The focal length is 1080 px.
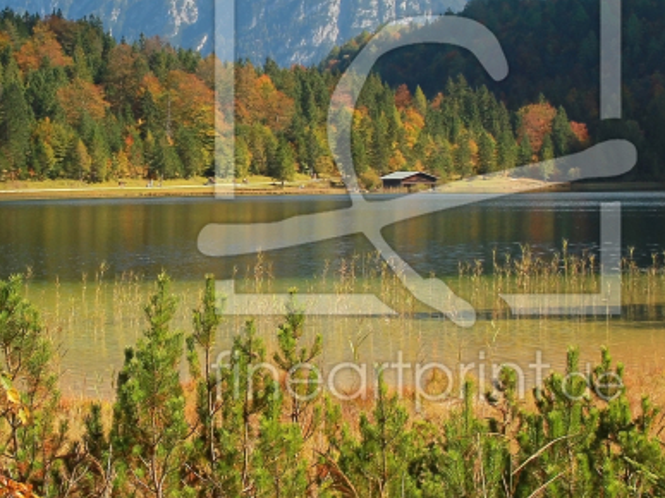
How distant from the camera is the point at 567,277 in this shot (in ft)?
80.4

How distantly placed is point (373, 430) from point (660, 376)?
33.1 feet

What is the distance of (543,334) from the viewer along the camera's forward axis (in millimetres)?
19168

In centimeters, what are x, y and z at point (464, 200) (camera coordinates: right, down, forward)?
(846, -313, 6758)

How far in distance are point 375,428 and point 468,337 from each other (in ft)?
42.6

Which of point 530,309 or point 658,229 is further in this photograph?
point 658,229

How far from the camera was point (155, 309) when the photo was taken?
7123 mm

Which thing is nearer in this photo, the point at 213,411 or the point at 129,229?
the point at 213,411

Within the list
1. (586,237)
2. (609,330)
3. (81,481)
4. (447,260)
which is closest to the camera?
(81,481)

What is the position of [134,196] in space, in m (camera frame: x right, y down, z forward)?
(-14.18, -3.93, 79.73)

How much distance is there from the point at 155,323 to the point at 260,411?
0.90 m

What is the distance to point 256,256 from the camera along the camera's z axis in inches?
1286

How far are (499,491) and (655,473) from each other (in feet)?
2.50

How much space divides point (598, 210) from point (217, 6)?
43265mm

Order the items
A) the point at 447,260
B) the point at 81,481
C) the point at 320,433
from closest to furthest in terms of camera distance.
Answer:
the point at 81,481
the point at 320,433
the point at 447,260

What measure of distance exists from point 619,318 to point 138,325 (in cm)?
952

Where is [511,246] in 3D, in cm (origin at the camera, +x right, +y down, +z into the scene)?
(601, -10, 3562)

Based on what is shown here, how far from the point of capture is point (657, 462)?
547cm

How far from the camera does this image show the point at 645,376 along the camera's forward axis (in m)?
14.6

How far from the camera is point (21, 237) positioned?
42.8 metres

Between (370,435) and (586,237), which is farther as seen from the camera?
(586,237)

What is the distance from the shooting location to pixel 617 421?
634cm

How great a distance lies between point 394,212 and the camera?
5891 centimetres
